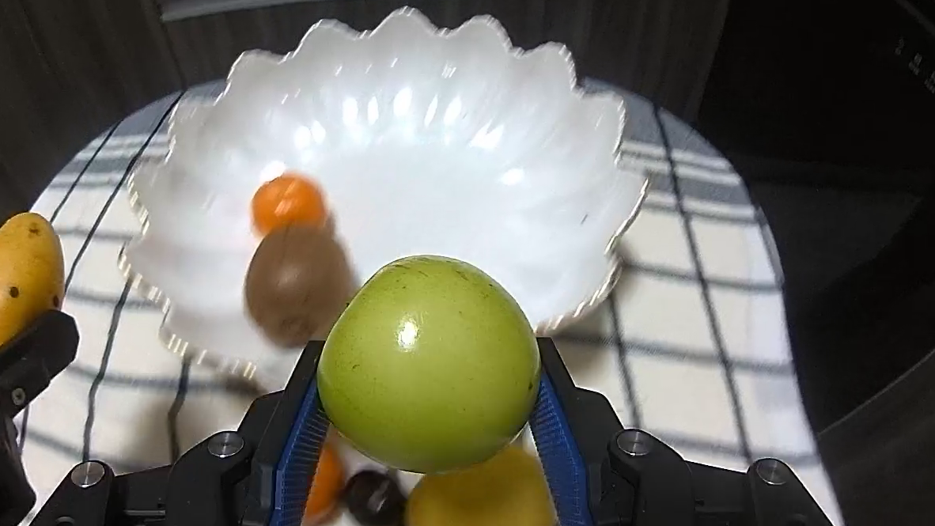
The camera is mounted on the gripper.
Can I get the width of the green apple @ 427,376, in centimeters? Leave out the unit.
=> 4.5
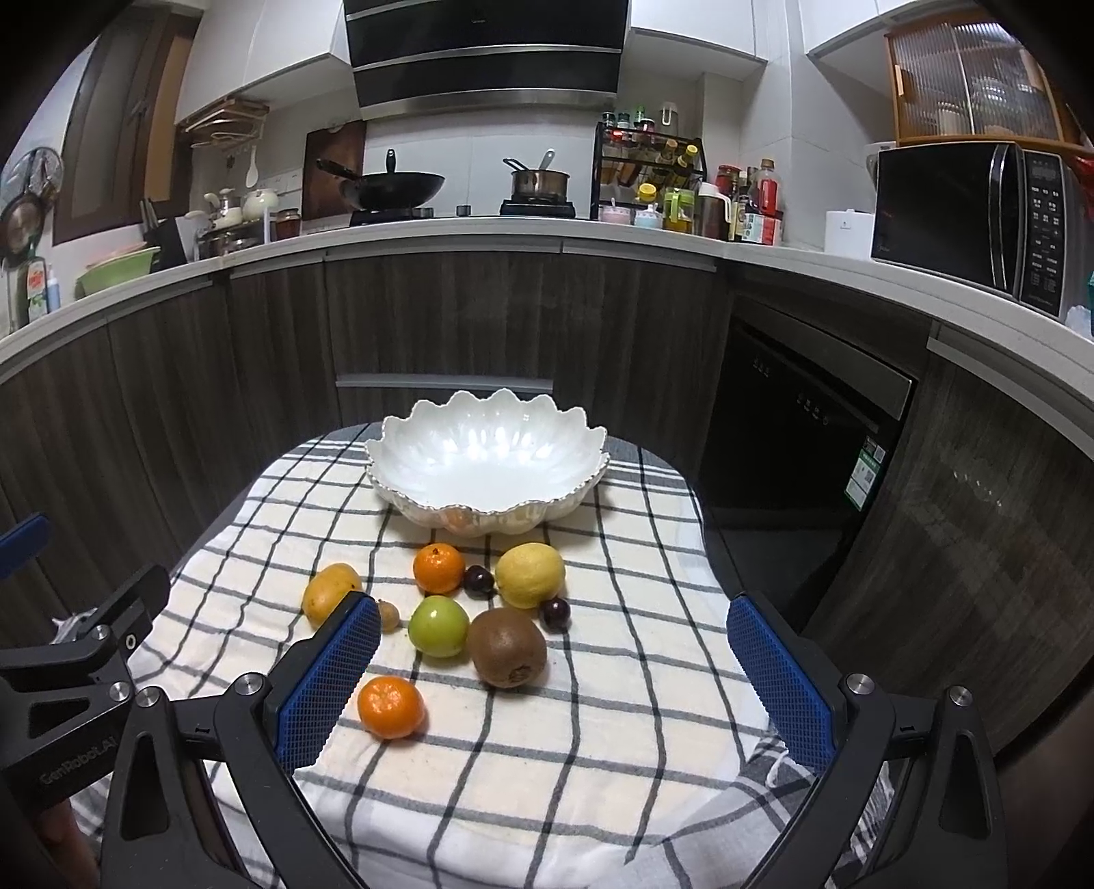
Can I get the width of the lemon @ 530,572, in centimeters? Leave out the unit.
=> 6.0
